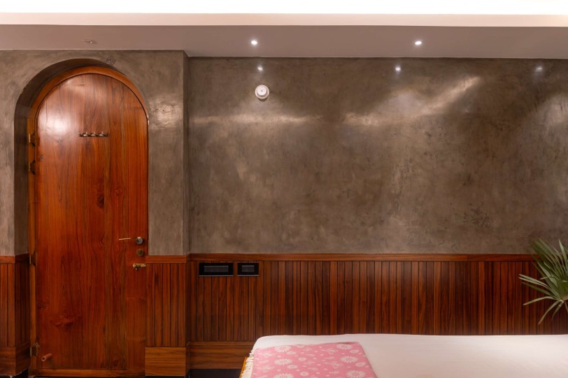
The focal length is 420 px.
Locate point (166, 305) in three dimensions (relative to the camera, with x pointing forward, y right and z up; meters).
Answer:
(3.52, -0.98, -0.98)

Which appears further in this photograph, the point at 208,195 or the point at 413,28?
the point at 208,195

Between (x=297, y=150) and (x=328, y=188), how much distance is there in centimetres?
43

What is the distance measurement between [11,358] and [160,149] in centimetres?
212

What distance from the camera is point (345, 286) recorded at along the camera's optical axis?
3.68 m

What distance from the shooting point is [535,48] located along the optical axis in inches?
138

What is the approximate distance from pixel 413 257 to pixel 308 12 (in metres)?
2.19

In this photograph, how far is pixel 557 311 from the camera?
356 centimetres

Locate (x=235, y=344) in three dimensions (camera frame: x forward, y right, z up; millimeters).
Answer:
(3638, -421, -1359)

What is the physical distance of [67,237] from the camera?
12.2 ft

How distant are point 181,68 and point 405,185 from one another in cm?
216

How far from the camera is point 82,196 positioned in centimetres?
370

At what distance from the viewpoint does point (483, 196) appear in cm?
371

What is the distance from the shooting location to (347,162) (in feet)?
12.3

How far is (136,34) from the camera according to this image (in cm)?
328

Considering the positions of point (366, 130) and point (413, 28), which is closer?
point (413, 28)

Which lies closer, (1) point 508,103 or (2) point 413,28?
(2) point 413,28

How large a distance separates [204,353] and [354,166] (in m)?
2.09

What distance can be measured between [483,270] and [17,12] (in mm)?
4262

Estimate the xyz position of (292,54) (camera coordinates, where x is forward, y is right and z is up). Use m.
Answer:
(3.72, 0.07, 1.16)

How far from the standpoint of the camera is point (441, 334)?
3.69 m
